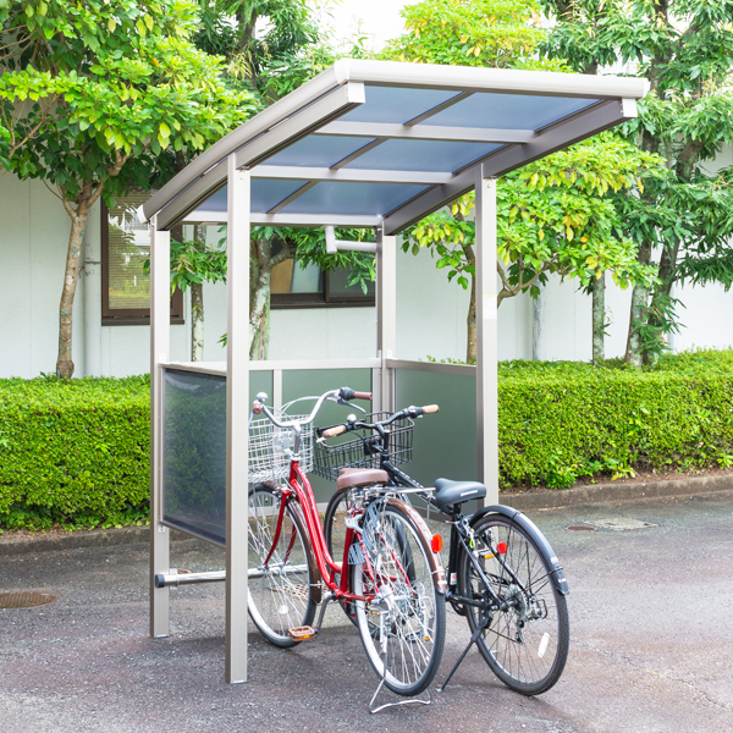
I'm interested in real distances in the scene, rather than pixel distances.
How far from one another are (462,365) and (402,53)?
190 inches

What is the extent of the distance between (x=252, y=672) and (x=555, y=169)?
4960mm

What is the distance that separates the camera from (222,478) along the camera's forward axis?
4.40 meters

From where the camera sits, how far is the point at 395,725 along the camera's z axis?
3.74 meters

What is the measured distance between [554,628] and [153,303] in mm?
2655

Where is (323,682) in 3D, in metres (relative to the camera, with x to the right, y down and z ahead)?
(-0.20, 1.43, 4.23)

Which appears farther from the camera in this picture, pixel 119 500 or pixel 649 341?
pixel 649 341

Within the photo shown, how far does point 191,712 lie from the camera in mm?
3871

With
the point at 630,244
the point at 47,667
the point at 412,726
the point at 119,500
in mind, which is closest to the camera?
the point at 412,726

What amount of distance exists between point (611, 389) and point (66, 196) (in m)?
5.22

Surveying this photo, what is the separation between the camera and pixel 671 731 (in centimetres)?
371

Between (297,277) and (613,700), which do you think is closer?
(613,700)

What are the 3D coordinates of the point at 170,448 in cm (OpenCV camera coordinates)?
(-103, 43, 489)

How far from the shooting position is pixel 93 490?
683 cm

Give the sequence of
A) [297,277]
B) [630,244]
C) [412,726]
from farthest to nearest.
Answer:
1. [297,277]
2. [630,244]
3. [412,726]

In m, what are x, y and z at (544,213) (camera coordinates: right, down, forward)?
(1.53, -1.32, 8.01)

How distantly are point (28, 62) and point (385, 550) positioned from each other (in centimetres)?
562

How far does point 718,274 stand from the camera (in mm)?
10383

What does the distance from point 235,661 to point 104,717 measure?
61cm

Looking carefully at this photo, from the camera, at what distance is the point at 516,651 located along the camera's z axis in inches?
160

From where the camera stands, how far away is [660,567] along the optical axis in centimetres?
623

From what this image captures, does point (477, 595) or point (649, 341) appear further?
point (649, 341)

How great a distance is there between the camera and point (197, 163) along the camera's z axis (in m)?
4.33
